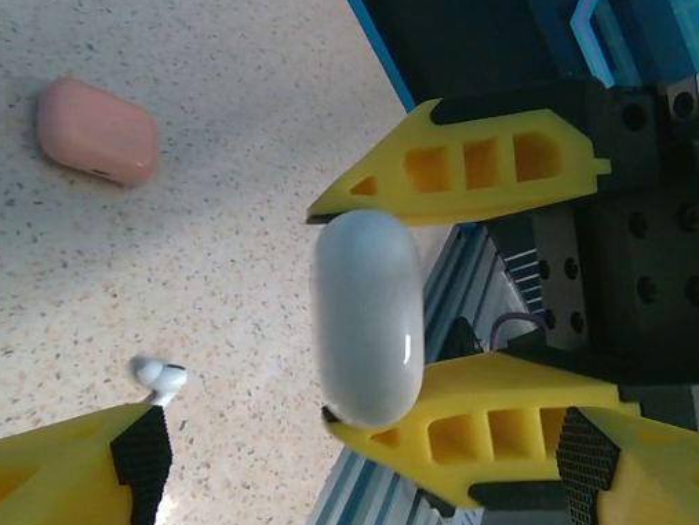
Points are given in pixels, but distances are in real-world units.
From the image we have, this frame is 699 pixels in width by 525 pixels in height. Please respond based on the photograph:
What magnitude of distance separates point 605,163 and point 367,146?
1.401 feet

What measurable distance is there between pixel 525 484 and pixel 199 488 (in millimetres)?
199

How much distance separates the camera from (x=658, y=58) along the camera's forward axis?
0.576 meters

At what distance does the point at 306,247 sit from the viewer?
397 mm

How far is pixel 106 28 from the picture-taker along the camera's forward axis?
306 millimetres

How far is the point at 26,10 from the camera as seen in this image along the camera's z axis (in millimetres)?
267

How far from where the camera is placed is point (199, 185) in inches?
12.92

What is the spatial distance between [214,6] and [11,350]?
11.49 inches

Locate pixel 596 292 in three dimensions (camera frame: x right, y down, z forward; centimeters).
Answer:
(6.9, 0.8, 14.9)

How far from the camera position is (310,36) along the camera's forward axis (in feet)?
1.650

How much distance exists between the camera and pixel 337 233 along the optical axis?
10.4 centimetres

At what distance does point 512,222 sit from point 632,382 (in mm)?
639

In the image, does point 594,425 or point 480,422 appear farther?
point 480,422

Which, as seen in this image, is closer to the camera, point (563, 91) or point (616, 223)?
point (563, 91)

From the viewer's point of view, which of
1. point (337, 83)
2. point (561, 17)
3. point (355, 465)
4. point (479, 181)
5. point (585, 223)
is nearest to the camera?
point (479, 181)

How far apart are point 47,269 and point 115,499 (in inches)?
7.57

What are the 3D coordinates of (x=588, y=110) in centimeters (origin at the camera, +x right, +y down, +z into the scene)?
(5.1, -3.2, 11.2)

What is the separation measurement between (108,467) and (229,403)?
230 millimetres

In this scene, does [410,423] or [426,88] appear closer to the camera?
[410,423]

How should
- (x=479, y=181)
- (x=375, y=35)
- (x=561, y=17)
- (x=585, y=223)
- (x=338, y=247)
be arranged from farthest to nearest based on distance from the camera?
(x=375, y=35)
(x=561, y=17)
(x=585, y=223)
(x=479, y=181)
(x=338, y=247)

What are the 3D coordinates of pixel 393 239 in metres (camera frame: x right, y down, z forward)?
(0.008, -0.005, 0.103)

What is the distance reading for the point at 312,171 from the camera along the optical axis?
1.421ft

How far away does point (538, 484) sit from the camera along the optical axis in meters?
0.114
